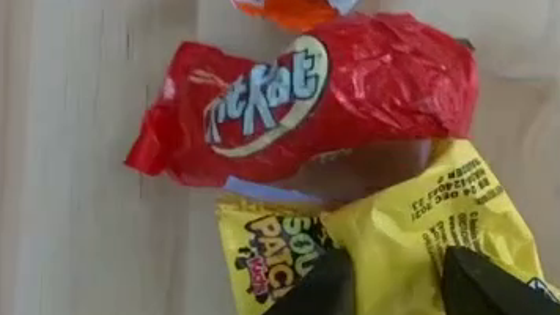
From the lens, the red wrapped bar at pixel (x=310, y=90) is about 0.087 metres away.
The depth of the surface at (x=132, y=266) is 0.128 metres.
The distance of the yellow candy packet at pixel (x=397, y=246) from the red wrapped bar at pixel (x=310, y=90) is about 0.034 metres.
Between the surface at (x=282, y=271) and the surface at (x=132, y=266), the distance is 0.044 metres.
